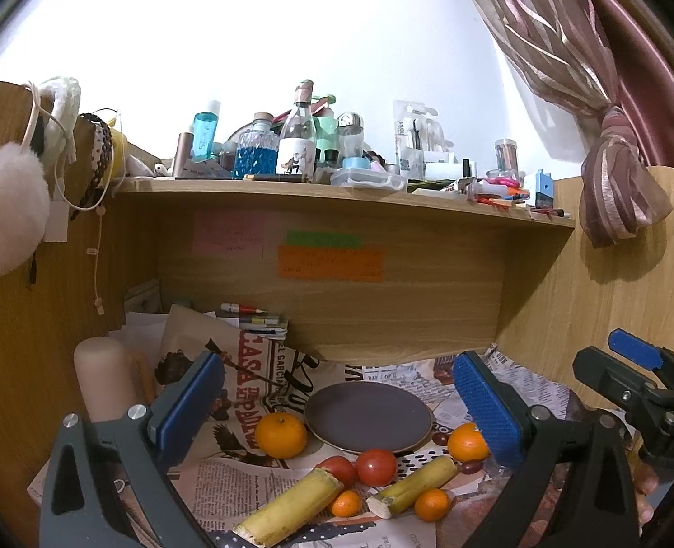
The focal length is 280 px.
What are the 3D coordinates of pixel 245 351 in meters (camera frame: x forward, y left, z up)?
(0.406, 0.144, -0.122)

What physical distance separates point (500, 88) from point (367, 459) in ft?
2.910

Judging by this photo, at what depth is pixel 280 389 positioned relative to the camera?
0.432 meters

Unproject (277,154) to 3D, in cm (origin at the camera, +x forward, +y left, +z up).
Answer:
(34.0, 7.9, 16.0)

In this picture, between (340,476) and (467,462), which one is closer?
(340,476)

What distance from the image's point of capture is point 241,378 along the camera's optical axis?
41.2cm

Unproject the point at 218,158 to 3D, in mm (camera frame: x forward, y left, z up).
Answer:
(409, 200, 195)

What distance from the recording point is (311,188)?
12.10 inches

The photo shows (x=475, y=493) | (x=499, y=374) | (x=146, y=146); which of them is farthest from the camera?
(x=499, y=374)

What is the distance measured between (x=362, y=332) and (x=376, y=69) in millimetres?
595

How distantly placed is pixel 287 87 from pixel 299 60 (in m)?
0.083

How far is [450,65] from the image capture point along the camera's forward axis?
1.706 feet

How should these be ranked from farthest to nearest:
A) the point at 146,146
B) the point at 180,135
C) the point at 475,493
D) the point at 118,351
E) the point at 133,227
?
1. the point at 146,146
2. the point at 133,227
3. the point at 180,135
4. the point at 118,351
5. the point at 475,493

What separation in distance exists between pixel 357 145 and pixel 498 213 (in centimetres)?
24.6

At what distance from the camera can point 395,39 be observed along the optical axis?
495mm

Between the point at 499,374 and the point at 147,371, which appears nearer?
the point at 147,371

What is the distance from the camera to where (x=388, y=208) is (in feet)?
1.240

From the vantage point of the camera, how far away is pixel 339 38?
48.2 cm

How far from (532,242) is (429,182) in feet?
1.070

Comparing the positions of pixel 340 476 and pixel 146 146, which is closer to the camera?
pixel 340 476

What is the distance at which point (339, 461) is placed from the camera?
0.254 metres

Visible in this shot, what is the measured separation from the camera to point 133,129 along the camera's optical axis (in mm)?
448

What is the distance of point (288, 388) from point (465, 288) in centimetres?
43.4
